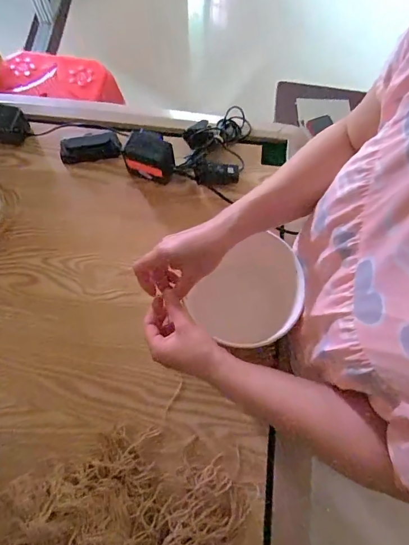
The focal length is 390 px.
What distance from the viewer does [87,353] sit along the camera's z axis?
0.604 meters

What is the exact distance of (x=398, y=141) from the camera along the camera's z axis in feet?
0.996

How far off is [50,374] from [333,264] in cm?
44.8

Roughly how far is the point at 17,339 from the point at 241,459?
38.3 centimetres

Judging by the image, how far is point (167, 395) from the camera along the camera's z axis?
57.5cm

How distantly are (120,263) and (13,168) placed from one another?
0.265m

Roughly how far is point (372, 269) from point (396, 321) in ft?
0.168

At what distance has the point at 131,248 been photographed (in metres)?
0.661

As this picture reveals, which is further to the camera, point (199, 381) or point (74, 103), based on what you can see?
point (74, 103)

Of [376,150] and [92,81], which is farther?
[92,81]

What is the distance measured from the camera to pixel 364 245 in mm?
333

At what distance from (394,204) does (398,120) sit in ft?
0.222

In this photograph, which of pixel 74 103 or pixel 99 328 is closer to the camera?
pixel 99 328

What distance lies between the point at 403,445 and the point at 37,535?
440mm

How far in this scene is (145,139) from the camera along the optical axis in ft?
2.105

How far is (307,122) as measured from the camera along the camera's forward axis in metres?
1.143

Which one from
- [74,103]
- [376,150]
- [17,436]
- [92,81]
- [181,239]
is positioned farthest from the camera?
[92,81]

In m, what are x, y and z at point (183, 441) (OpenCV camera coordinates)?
(-0.029, 0.239, 0.550)

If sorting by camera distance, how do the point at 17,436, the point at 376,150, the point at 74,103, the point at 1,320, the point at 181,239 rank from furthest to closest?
the point at 74,103 > the point at 1,320 > the point at 17,436 > the point at 181,239 > the point at 376,150

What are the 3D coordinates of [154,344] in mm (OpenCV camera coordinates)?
(-57, 82, 445)

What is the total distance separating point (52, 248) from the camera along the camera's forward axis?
0.649 metres

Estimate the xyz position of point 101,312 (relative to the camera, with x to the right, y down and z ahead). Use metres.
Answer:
(-0.166, 0.065, 0.624)

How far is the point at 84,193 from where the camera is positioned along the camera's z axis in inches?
27.19
